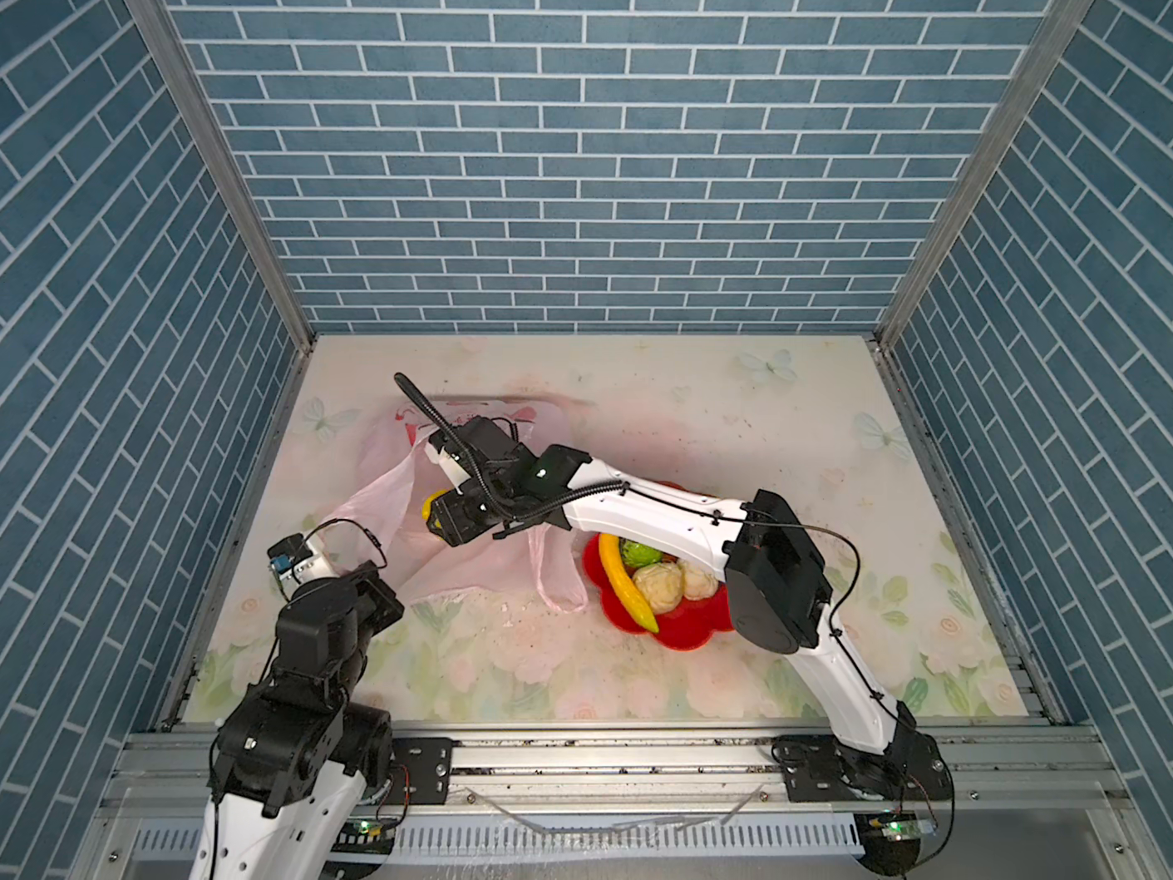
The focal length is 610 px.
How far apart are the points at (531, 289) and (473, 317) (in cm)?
14.3
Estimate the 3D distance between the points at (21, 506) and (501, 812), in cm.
62.1
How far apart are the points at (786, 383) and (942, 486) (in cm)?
31.7
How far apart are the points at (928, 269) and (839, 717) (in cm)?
84.9
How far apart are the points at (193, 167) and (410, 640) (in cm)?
77.4
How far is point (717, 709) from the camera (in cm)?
80.2
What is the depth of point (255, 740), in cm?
50.5
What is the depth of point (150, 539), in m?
0.817
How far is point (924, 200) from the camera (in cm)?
104.1
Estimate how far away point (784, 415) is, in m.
1.127
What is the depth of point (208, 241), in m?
0.957
